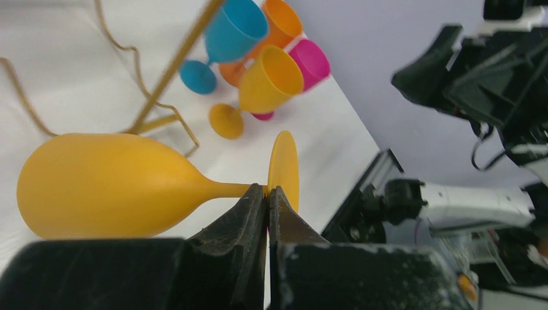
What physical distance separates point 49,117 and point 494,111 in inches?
20.12

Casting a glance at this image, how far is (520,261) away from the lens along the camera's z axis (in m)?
1.258

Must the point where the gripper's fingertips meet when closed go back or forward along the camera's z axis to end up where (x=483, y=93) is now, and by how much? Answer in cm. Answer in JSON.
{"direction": "forward", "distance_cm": 12.4}

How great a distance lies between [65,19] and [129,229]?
41.8 centimetres

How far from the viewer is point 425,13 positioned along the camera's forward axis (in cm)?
70.2

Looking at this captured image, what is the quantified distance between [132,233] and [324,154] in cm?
56.9

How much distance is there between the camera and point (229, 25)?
38.5 centimetres

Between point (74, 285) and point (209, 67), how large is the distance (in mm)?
558

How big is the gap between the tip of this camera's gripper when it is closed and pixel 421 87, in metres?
0.272

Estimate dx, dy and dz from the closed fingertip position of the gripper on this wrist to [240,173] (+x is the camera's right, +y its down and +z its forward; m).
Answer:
(-0.062, 0.011, 0.355)

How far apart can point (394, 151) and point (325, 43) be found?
406 mm

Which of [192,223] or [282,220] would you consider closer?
[282,220]

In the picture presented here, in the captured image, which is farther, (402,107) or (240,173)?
(402,107)

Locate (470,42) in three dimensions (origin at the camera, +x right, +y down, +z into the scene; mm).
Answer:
(228, -136, 327)

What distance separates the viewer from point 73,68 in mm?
388

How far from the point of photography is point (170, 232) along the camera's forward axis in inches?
15.32

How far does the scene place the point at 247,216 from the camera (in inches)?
3.89

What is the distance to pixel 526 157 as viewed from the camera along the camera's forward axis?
380mm

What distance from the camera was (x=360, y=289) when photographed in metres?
0.031

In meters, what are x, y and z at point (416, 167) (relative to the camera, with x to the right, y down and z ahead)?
(0.436, 0.030, 0.878)

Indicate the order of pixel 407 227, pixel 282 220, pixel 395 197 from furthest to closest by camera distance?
pixel 407 227, pixel 395 197, pixel 282 220

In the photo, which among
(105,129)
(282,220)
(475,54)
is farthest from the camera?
(105,129)

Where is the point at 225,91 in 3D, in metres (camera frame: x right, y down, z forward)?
(-0.103, -0.133, 0.556)

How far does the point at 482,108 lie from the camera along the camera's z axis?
0.279 meters

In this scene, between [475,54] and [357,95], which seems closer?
[475,54]

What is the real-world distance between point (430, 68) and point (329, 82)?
1.734ft

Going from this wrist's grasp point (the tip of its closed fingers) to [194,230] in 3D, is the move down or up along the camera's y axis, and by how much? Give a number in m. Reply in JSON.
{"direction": "down", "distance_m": 0.090}
